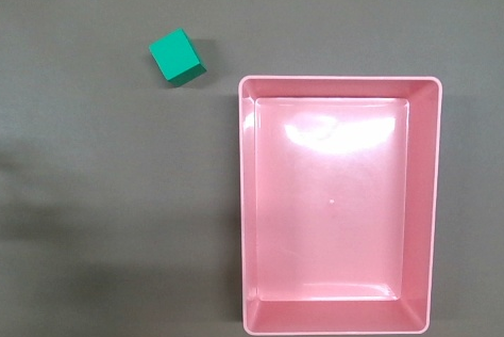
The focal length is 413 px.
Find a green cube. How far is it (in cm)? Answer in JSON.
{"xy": [178, 55], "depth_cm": 52.0}
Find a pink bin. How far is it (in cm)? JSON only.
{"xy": [337, 206], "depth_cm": 60.4}
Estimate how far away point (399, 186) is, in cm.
60.0
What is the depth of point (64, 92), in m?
0.570
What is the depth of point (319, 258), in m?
0.618
